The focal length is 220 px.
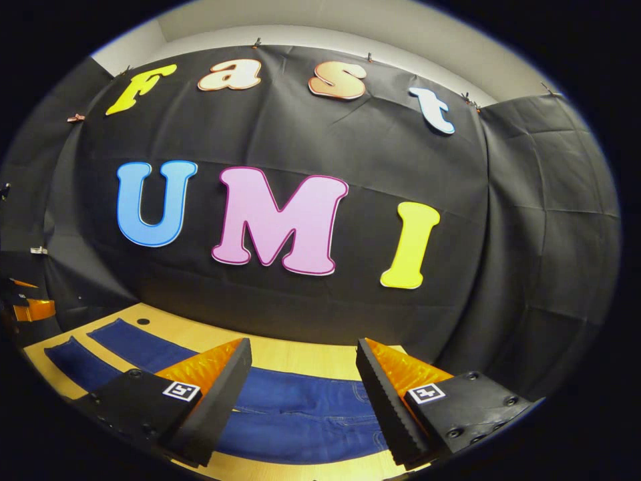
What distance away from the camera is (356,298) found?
2.068 ft

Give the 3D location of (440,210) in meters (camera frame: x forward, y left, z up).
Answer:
(0.610, -0.389, 0.112)

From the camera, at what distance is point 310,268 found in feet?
1.935

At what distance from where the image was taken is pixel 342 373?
1.682 feet

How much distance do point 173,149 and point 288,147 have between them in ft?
1.181

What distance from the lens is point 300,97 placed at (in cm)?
54.7

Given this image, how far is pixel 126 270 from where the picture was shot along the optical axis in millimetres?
534

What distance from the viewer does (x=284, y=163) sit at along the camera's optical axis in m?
0.546

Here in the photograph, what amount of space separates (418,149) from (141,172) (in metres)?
0.893

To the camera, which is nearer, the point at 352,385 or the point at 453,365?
the point at 352,385

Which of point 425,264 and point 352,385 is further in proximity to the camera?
point 425,264

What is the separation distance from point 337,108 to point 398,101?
0.765 feet

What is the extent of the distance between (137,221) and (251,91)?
0.613 m

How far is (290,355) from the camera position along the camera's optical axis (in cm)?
57.4

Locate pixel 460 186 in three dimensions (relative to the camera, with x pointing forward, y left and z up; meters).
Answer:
(0.609, -0.490, 0.215)

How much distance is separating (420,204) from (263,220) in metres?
0.467

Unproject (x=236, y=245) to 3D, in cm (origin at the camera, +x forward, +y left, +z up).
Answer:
(56.0, 23.1, -1.5)

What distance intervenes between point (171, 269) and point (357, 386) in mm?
678

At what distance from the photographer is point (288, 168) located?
1.797 ft

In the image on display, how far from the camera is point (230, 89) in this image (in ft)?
1.660
